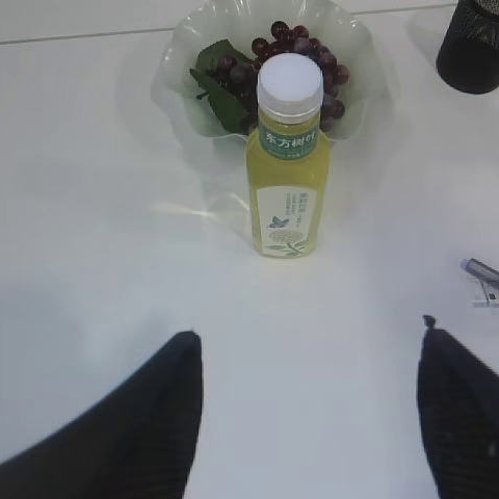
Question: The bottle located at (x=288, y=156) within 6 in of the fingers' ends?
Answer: no

